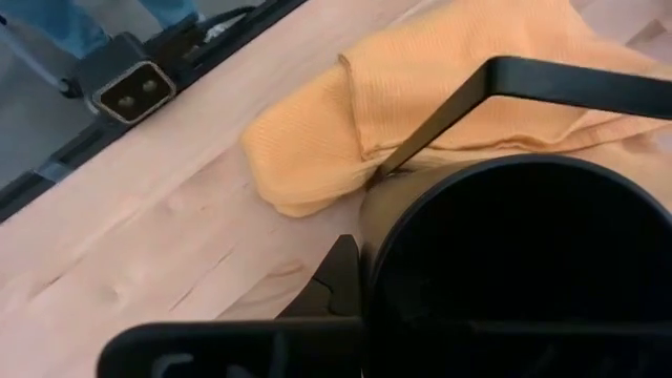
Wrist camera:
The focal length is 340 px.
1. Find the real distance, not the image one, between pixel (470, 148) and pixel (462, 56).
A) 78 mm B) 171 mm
A) 78 mm
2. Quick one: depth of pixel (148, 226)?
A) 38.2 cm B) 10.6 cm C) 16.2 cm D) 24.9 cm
D) 24.9 cm
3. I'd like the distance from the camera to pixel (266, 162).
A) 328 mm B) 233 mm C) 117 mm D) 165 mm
B) 233 mm
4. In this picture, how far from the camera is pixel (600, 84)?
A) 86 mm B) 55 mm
A) 86 mm
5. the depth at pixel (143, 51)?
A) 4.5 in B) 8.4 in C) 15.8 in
B) 8.4 in
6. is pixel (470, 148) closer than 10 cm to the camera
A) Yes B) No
B) No
